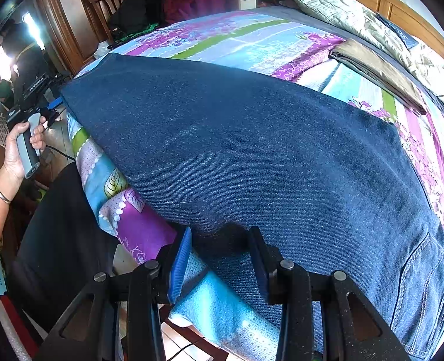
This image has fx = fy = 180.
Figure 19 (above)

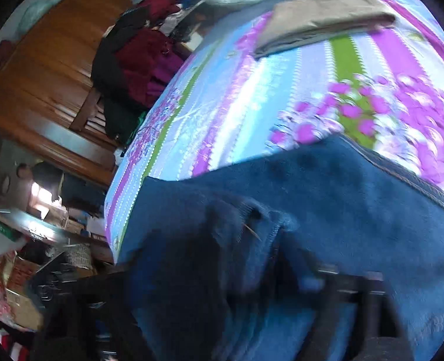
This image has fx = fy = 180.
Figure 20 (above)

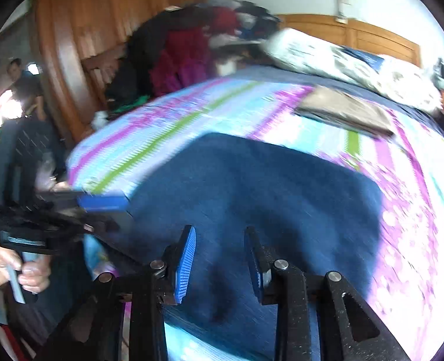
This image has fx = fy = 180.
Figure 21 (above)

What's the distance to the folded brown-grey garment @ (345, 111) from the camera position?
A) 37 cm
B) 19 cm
A) 37 cm
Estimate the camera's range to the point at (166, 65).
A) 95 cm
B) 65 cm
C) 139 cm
A) 95 cm
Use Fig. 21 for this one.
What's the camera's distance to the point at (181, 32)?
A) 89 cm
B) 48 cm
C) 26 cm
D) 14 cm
A) 89 cm
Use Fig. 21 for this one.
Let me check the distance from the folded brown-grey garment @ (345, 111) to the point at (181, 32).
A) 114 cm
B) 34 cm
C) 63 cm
A) 114 cm
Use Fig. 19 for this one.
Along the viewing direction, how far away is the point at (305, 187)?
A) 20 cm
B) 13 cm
B) 13 cm
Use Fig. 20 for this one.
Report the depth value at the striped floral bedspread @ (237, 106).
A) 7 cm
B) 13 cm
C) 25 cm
C) 25 cm
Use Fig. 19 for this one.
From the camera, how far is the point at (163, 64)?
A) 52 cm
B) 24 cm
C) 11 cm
B) 24 cm
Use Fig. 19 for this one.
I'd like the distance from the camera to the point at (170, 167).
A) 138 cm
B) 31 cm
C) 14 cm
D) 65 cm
C) 14 cm
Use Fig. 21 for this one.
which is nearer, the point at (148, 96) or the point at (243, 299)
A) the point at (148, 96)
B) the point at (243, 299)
B) the point at (243, 299)
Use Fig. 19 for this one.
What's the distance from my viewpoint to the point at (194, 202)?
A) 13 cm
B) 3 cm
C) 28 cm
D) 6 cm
A) 13 cm
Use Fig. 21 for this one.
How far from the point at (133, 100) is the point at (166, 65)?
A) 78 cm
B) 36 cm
B) 36 cm
